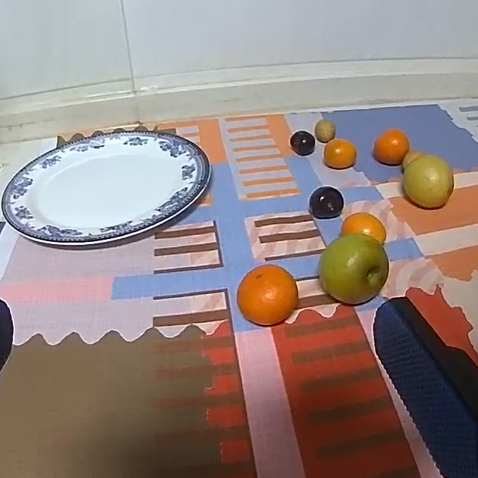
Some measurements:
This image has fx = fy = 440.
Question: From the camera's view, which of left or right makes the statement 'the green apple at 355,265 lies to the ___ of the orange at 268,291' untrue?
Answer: left

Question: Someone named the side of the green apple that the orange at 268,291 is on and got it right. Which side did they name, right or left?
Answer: left

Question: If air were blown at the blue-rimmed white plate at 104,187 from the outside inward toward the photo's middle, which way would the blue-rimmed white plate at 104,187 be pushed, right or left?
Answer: right

